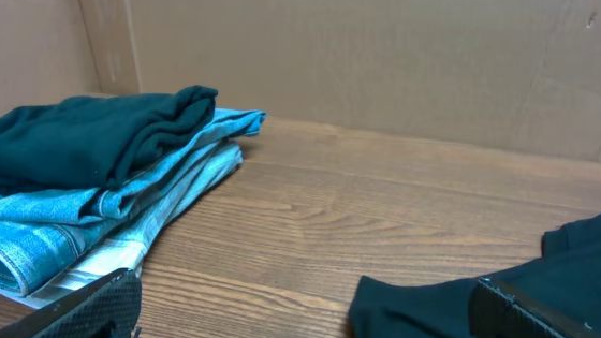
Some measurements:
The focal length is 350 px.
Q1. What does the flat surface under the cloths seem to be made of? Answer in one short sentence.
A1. It seems to be made of wood, or a wood-look material.

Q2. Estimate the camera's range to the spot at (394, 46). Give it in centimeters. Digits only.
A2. 54.1

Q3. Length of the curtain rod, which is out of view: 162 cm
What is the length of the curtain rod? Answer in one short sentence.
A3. The curtain rod is 162 cm long.

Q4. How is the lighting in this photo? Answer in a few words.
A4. Fairly even and soft

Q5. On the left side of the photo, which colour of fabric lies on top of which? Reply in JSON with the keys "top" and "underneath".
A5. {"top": "dark teal fabric", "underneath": "light blue fabric"}

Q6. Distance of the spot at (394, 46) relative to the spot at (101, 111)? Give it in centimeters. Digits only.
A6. 42.1

